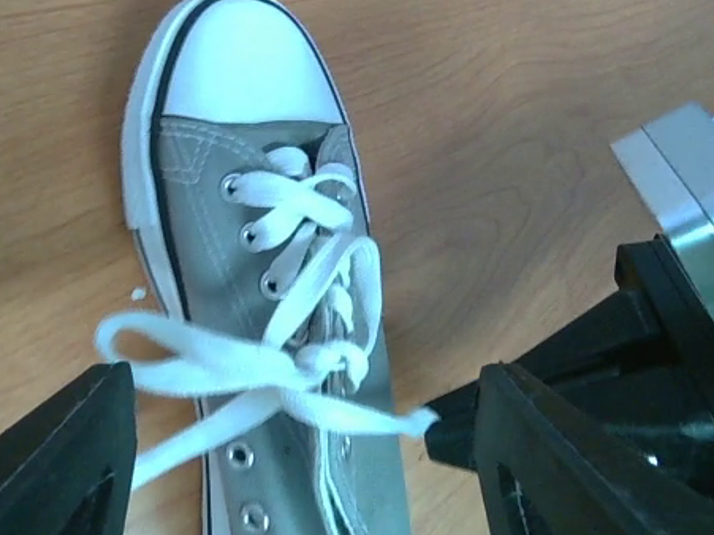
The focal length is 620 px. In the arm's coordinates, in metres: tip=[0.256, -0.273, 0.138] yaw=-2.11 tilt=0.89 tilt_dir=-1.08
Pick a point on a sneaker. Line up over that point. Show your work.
Sneaker: at (247, 211)
Spot straight below the gripper: (139, 387)
Gap right in the picture ≈ 0.032 m
Gap up in the picture ≈ 0.052 m
Picture right, in the arm's axes = (cos(yaw), sin(yaw)) = (cos(-2.11), sin(-2.11)) = (-0.513, -0.858)
Picture up, in the arm's axes = (-sin(yaw), cos(yaw)) = (0.858, -0.513)
Move = gap right × picture right + gap up × picture up = 0.032 × (-0.513, -0.858) + 0.052 × (0.858, -0.513) = (0.028, -0.054) m
New position = tip + move = (0.256, -0.273) + (0.028, -0.054) = (0.284, -0.327) m
Distance to move = √(0.028² + (-0.054)²) = 0.061 m
Lined up before moving (within 0.02 m)? 0.061 ≥ 0.02, so no
